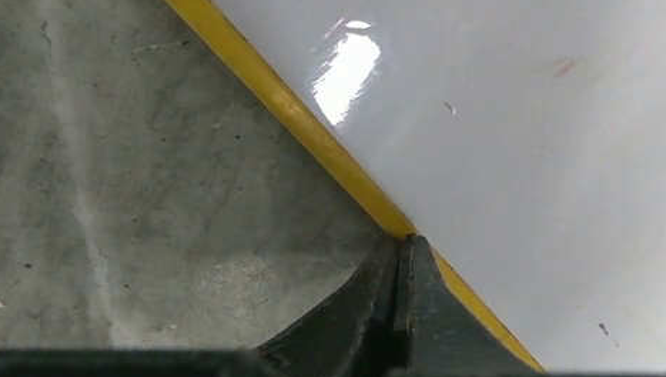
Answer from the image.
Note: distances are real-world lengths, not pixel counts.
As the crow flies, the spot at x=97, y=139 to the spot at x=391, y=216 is 0.065 m.
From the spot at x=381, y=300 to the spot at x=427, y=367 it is 0.029 m.
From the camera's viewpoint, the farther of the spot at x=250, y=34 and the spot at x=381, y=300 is the spot at x=250, y=34.
